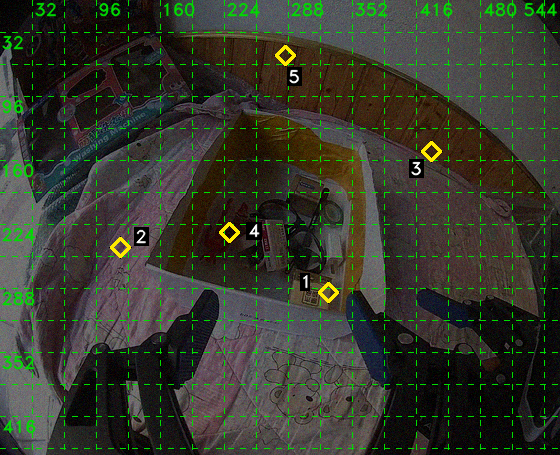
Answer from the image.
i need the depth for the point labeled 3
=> about 57.0cm
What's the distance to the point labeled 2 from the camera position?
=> about 29.3cm
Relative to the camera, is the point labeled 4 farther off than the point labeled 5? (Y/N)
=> N
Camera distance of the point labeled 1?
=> about 28.5cm
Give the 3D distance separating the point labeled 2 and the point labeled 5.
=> about 59.9cm
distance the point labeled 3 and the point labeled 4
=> about 66.2cm
